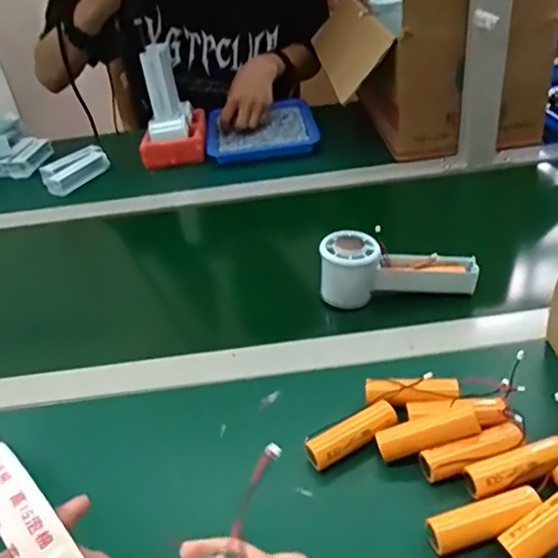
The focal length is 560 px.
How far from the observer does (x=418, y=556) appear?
13.75 inches

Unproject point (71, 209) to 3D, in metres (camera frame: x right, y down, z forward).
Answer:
(-0.291, -0.098, 0.792)

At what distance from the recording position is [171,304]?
1145mm

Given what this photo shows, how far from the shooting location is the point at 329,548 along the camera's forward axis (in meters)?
0.365

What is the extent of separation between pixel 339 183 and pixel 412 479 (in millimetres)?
485

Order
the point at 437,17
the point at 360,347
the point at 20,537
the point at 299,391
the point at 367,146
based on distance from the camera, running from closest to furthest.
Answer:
the point at 20,537 < the point at 299,391 < the point at 360,347 < the point at 437,17 < the point at 367,146

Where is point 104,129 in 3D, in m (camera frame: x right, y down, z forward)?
(-0.336, -0.288, 1.083)

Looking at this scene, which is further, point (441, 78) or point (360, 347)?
point (441, 78)

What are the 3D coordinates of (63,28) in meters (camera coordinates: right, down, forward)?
(-0.323, -0.376, 0.849)

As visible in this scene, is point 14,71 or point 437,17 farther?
point 14,71

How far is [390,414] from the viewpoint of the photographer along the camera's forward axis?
16.63 inches

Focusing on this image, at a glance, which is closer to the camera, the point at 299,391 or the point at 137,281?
the point at 299,391

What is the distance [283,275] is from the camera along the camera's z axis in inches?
45.63

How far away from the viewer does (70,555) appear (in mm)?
216

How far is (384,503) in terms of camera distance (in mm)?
385

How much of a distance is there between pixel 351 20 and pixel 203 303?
60.2 centimetres

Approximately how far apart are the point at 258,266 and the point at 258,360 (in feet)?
2.037

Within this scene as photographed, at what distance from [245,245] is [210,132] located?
25.0 centimetres

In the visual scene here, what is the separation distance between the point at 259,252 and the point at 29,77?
1.643 ft

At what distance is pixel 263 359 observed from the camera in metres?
0.524

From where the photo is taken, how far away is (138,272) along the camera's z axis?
3.487ft

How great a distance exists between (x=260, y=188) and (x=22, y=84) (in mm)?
473

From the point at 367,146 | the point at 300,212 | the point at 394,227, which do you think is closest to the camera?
the point at 367,146
